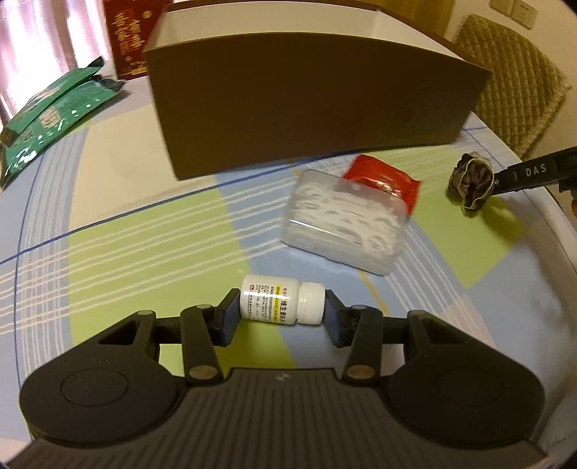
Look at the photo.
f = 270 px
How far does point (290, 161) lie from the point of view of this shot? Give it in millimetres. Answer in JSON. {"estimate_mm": 244}
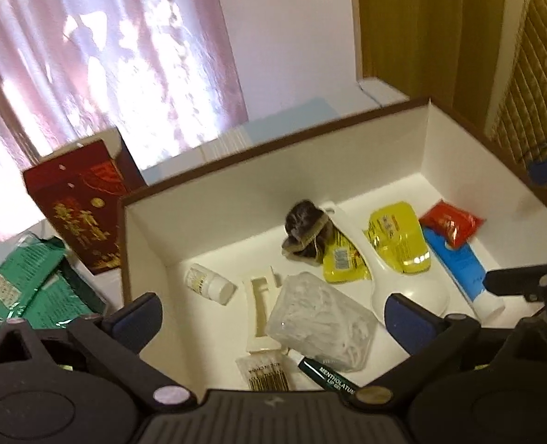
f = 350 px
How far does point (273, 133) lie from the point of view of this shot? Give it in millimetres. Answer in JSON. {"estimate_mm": 536}
